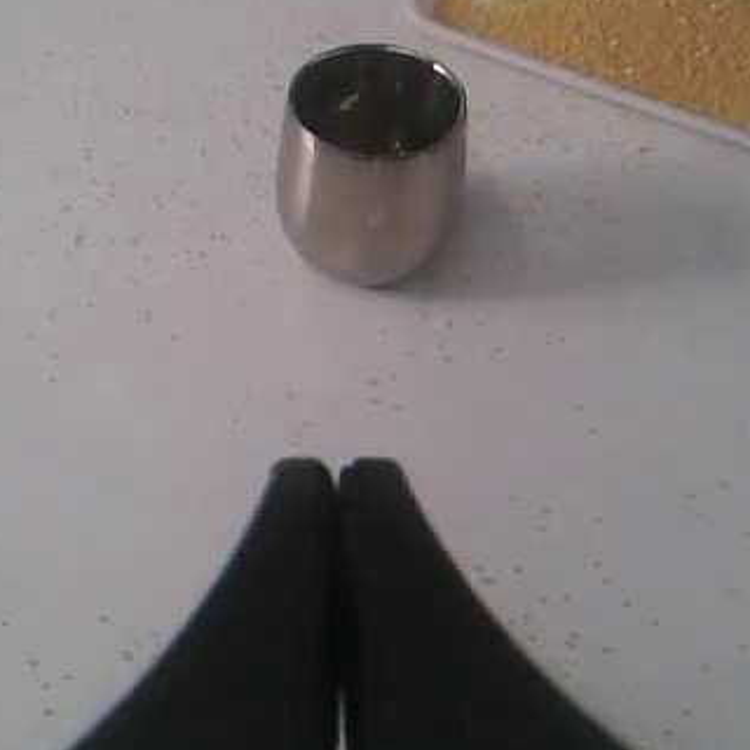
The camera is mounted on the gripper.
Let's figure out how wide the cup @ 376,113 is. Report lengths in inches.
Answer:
roughly 2.8 in
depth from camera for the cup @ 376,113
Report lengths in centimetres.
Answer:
46.6 cm or so.
